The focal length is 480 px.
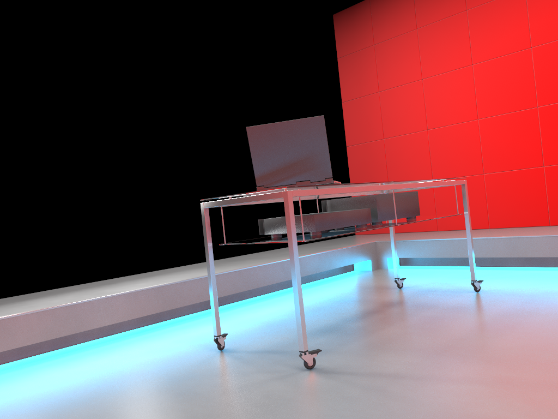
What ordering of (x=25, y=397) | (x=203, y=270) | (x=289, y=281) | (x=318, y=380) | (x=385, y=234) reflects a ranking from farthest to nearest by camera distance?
(x=385, y=234)
(x=289, y=281)
(x=203, y=270)
(x=25, y=397)
(x=318, y=380)

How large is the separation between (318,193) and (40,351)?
5.52ft

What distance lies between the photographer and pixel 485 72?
4319mm

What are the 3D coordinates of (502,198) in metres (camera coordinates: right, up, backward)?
(1.98, 0.10, -4.30)

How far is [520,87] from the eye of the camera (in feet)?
13.5

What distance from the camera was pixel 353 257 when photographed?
4.07 metres

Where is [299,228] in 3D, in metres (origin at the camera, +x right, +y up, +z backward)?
(0.10, -0.09, -2.19)

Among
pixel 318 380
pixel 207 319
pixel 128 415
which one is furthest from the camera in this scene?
pixel 207 319

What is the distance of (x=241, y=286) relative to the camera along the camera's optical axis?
318 cm

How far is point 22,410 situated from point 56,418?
0.20 metres

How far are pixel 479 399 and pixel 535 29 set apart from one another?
3663mm

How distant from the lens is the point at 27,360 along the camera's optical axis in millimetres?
2366

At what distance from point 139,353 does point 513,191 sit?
3.43m

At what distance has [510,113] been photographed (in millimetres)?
4196

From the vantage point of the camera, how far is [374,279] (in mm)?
3762

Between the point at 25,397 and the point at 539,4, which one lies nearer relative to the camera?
the point at 25,397

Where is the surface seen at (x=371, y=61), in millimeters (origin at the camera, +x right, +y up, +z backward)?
(984, 1576, -5148)

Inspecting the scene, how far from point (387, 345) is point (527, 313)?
78cm

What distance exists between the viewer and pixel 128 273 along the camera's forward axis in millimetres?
3489

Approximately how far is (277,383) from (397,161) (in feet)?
12.1

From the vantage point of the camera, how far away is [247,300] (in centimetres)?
342

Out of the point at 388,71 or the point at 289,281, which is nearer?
the point at 289,281

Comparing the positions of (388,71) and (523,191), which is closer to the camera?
(523,191)
